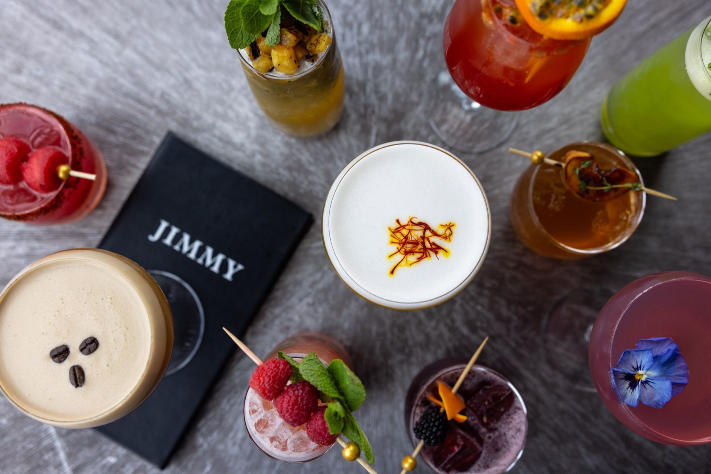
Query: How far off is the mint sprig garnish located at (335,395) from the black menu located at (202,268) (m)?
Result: Approximately 0.137 metres
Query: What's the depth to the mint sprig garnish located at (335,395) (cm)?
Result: Approximately 27.4 centimetres
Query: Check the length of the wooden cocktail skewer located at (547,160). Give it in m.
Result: Approximately 0.104 metres
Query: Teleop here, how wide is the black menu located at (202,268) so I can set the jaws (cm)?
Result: Approximately 11.6 centimetres
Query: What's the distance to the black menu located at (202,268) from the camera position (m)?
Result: Approximately 0.356 metres
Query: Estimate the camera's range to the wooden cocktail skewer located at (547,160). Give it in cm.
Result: Approximately 32.0 centimetres
